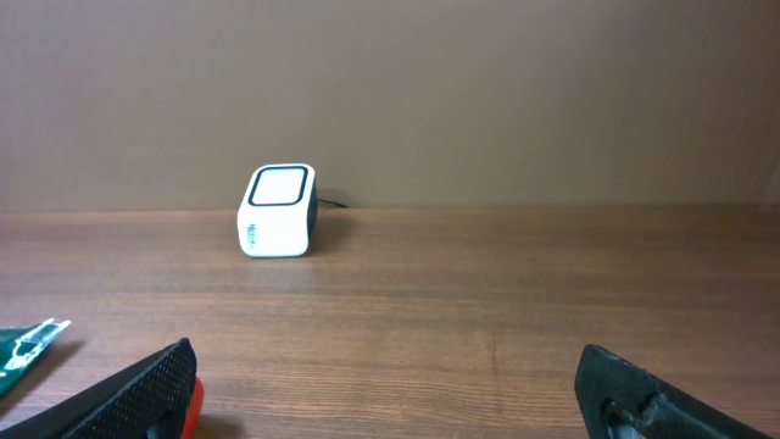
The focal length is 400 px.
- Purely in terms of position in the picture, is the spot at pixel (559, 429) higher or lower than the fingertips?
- Lower.
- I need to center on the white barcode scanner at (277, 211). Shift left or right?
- Left.
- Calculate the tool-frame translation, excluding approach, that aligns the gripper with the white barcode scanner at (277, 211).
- Left by 0.139 m, then down by 0.126 m.
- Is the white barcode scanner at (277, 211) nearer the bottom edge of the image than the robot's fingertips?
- No.
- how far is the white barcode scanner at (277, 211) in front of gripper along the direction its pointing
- 0.380 m.
